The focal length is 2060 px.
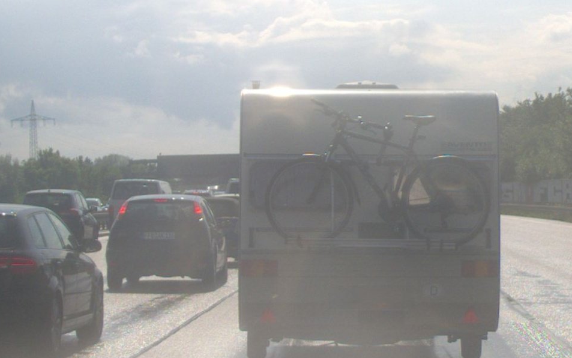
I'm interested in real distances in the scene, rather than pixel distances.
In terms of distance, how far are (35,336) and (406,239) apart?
3.45 meters

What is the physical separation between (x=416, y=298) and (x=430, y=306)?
17 cm

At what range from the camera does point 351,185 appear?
16396 millimetres

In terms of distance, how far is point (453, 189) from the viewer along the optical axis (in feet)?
65.3

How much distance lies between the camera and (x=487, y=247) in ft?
53.9

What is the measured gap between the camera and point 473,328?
1660 cm

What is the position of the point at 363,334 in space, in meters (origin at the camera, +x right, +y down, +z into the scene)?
(0.64, 1.27, 16.95)

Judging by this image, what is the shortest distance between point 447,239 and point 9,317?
3884 mm

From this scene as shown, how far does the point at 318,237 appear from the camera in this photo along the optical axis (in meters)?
16.5

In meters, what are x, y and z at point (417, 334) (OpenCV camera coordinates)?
(1.09, 1.27, 16.98)

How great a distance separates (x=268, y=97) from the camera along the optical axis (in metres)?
16.8

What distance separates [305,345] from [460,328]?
1.26 m

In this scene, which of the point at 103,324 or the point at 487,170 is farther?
the point at 103,324

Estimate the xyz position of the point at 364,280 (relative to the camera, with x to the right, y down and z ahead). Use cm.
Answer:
(63, 80, 1639)

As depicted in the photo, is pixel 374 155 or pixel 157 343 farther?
pixel 157 343

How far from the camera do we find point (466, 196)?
20002 mm

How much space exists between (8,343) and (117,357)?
1.21 meters

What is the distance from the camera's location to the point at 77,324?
60.5 ft

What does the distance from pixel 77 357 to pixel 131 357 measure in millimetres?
491

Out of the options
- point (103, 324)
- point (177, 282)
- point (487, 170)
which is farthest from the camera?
point (177, 282)

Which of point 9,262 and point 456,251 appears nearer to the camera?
point 456,251

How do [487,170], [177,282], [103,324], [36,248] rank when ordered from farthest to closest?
1. [177,282]
2. [103,324]
3. [36,248]
4. [487,170]

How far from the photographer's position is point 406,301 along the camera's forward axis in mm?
16500
